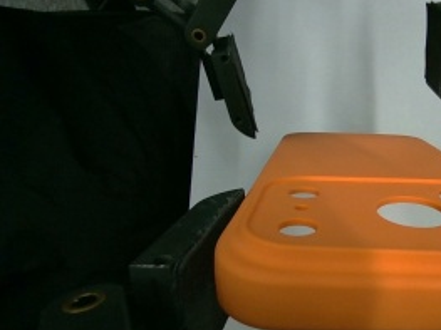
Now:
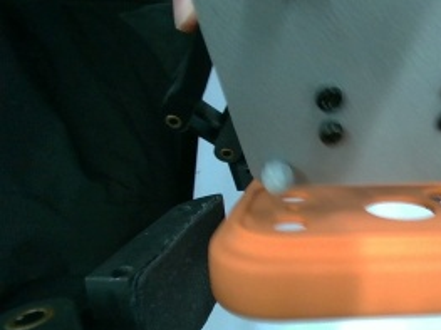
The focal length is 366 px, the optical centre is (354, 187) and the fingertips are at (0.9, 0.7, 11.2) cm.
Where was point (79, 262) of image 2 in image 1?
[75, 253]
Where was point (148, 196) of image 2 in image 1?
[144, 190]
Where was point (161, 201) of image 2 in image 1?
[157, 195]
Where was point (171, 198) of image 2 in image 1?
[166, 191]
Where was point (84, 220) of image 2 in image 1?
[81, 211]
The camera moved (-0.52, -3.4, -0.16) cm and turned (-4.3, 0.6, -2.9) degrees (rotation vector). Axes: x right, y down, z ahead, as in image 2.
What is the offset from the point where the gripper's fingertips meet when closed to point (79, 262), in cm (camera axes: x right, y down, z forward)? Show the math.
Match in image 1: (75, 253)
Lens distortion: small
Without the rotation = (75, 253) rotated by (4.3, -0.6, 2.9) degrees = (69, 211)
Parallax in y = 211 - 262 = -51 px
Pixels from centre = 211 - 187 = 24 px
Depth = (focal length * move down - pixels from centre * move ahead) / parallax = (366 * (-3.4) - 24 * (-0.16)) / (-51) = (-1244.4 - (-3.84)) / (-51) = -1240.56 / (-51) = 24.3 cm
Right of the camera ~ -18.5 cm
Down from the camera ~ 5.1 cm
Offset = (right, down, depth) - fingertips = (-18.5, 5.1, 24.3) - (0.9, 0.7, 11.2) = (-19.4, 4.4, 13.1) cm
Between the fingers? no
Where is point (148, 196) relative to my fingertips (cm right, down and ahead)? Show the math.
Match in image 1: (144, 190)
Lens distortion: small
Without the rotation = (144, 190) rotated by (4.3, -0.6, 2.9) degrees = (139, 152)
Parallax in y = 152 - 196 = -44 px
Pixels from centre = 152 - 187 = -35 px
Depth = (focal length * move down - pixels from centre * move ahead) / parallax = (366 * (-3.4) - (-35) * (-0.16)) / (-44) = (-1244.4 - 5.6) / (-44) = -1250 / (-44) = 28.4 cm
Right of the camera ~ -16.2 cm
Down from the camera ~ 0.8 cm
Offset = (right, down, depth) - fingertips = (-16.2, 0.8, 28.4) - (0.9, 0.7, 11.2) = (-17.1, 0.1, 17.2) cm
Between the fingers? no
